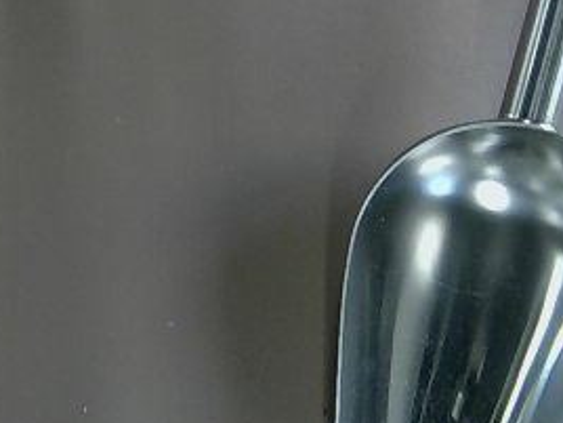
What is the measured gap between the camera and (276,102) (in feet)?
1.192

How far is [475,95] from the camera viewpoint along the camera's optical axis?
0.370m

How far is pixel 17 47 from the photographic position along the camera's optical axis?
0.354 metres

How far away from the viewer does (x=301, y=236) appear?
36.3 centimetres

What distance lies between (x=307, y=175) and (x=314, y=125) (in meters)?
0.019

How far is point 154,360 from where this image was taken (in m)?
0.357

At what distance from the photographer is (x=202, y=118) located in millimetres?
361

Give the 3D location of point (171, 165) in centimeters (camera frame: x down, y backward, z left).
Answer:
(-1.7, -35.9, 4.1)

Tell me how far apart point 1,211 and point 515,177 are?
18.3cm

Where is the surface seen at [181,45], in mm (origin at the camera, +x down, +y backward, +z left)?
(-62, -360, 37)

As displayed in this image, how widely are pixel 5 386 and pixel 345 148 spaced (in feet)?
0.501

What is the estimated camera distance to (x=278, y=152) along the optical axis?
0.363m

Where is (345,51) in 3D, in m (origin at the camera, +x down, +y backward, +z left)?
(-0.060, -0.366, -0.024)

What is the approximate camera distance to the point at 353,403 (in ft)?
1.133

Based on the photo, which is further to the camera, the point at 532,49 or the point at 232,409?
the point at 232,409

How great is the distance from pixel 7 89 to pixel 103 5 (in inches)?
1.90

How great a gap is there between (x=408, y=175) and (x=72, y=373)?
0.140 m

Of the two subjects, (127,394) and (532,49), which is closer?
(532,49)

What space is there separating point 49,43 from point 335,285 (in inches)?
5.49

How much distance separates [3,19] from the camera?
354 mm

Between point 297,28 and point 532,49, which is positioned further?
point 297,28
